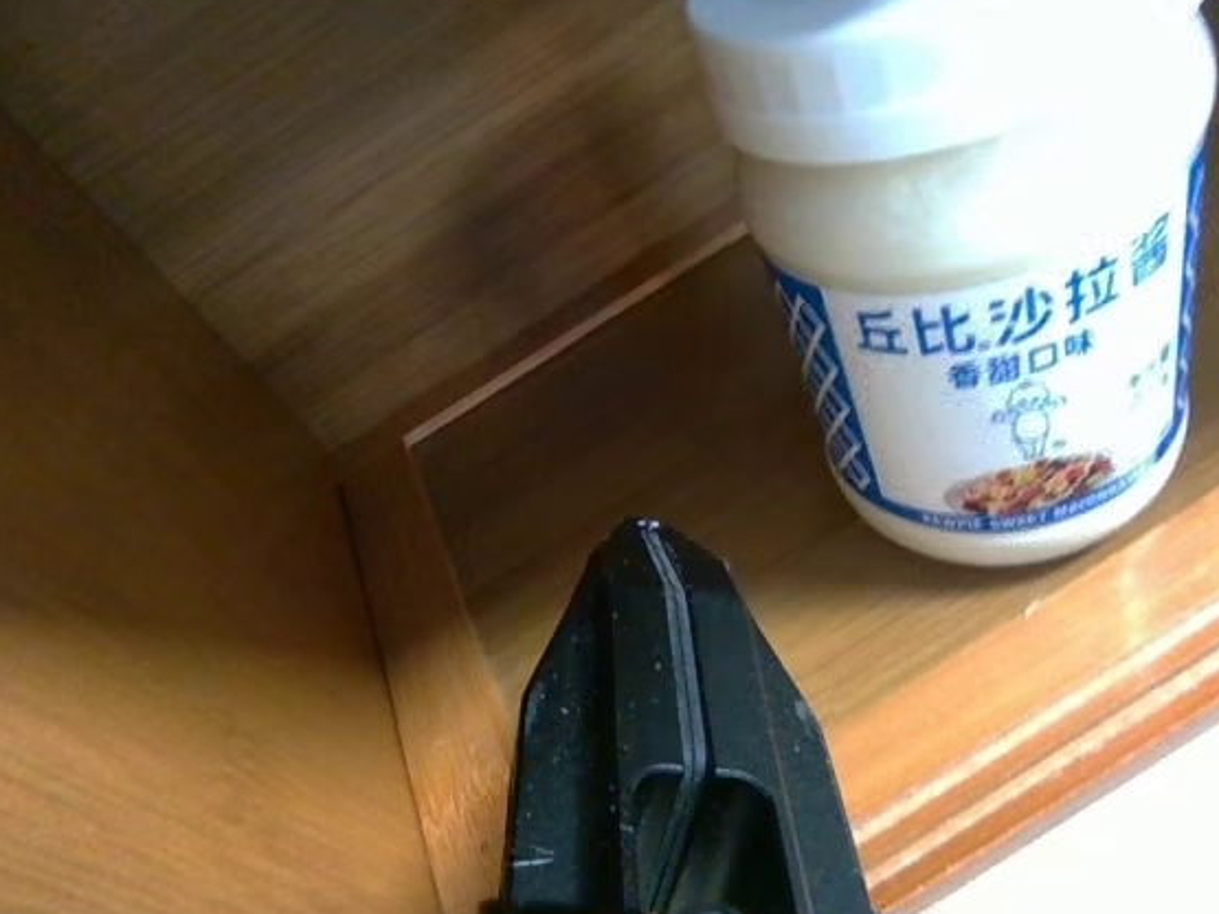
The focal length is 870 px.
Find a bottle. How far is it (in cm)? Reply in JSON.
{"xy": [967, 132], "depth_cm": 9.9}
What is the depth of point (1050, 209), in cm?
10.6
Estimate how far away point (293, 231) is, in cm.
25.9
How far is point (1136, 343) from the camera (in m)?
0.13
